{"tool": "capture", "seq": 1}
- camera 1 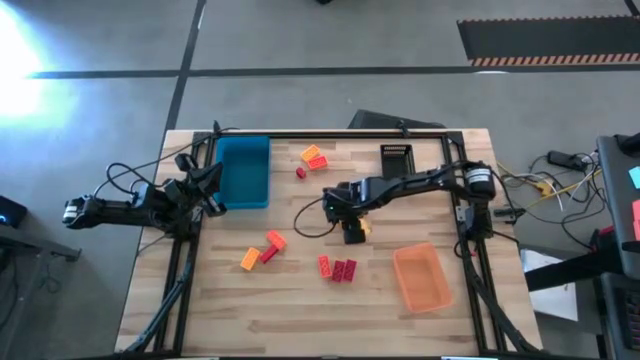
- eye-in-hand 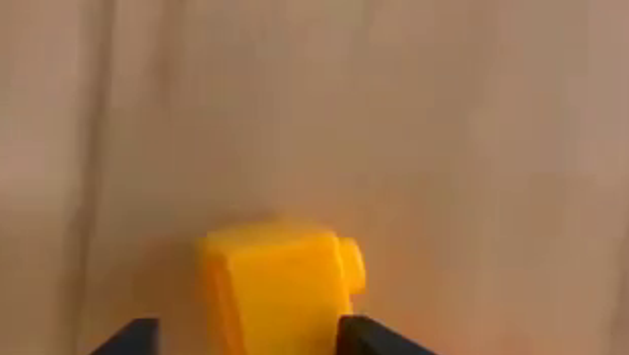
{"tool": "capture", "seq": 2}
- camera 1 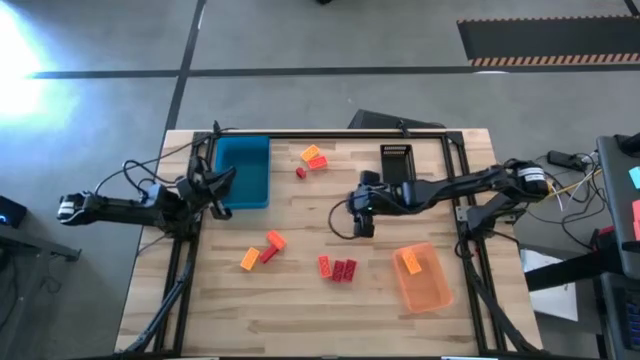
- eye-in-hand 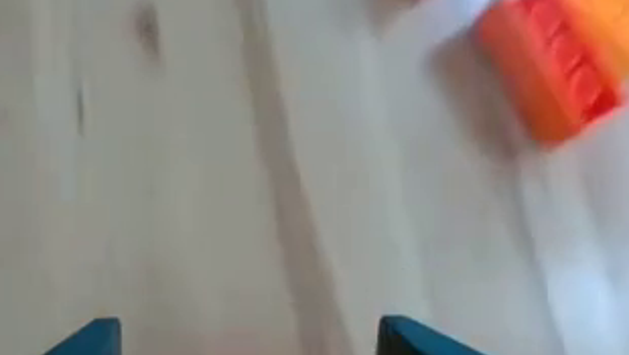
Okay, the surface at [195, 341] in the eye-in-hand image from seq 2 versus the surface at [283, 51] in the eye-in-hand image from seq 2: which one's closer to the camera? The surface at [195, 341] in the eye-in-hand image from seq 2.
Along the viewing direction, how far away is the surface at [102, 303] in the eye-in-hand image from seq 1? 12.8 cm.
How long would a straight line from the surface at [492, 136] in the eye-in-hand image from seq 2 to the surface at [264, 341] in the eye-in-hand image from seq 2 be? 13.5 cm.
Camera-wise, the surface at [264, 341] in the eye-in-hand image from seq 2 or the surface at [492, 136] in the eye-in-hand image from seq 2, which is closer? The surface at [264, 341] in the eye-in-hand image from seq 2.
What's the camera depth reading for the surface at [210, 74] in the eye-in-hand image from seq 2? 24.1 cm.
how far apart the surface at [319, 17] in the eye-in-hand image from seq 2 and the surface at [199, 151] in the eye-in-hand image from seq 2 8.0 cm.
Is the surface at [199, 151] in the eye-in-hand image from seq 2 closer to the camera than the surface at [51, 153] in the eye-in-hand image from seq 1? No.
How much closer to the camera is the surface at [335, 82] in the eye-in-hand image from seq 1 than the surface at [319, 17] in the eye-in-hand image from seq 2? 13.2 cm.
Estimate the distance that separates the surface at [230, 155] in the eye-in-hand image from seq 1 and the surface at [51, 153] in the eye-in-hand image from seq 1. 3.5 cm.
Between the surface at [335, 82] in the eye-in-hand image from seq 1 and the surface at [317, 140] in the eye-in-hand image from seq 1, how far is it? 1.2 cm.
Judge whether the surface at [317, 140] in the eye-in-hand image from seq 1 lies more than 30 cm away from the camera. No.
